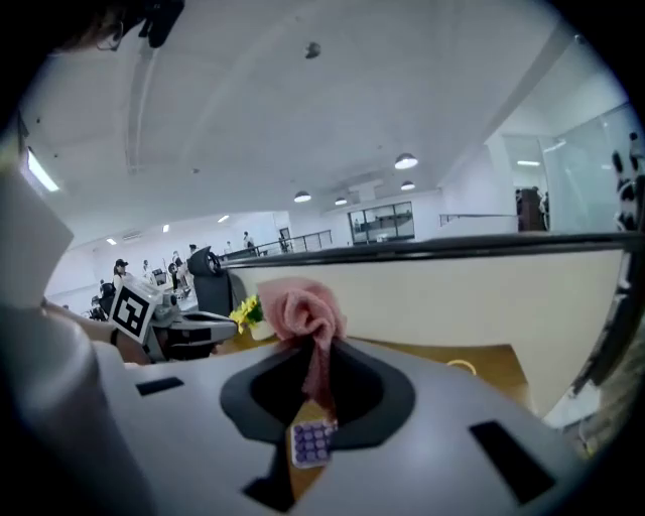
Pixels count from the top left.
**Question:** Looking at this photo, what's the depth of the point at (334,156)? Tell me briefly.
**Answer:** Approximately 3.93 m.

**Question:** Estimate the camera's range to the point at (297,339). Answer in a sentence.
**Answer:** It's 0.10 m away.

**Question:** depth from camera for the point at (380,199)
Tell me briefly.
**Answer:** Maybe 6.16 m.

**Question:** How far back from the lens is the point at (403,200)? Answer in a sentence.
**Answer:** That's 5.71 m.

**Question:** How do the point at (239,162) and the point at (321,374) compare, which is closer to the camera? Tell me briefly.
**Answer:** Looks like the point at (321,374).

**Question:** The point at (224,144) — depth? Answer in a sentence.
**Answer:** I'd say 2.55 m.

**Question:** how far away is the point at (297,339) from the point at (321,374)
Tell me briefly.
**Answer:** Somewhere around 0.04 m.

